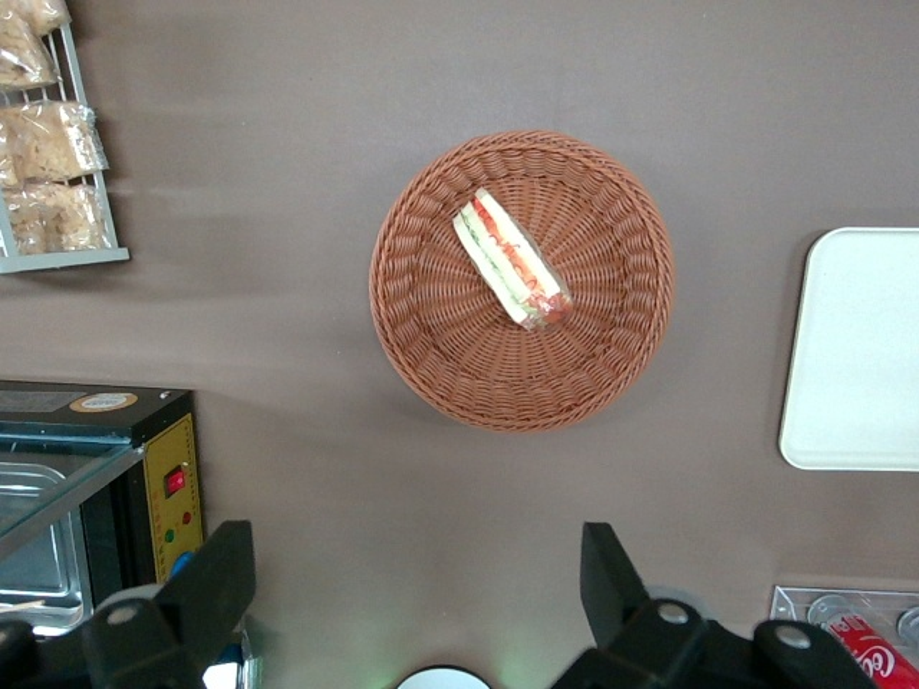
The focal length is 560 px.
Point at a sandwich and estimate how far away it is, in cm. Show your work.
Pixel: (513, 261)
Edges: (484, 279), (533, 244)
Apparent size = √((533 − 484)² + (279 − 244)²) = 60 px
Actual size ≈ 5.3 cm
Distance from the camera = focal length × actual size / apparent size = 560 × 5.3 / 60 = 49.5 cm
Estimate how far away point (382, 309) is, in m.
0.552
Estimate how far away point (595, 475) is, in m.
0.644
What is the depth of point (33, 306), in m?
0.622
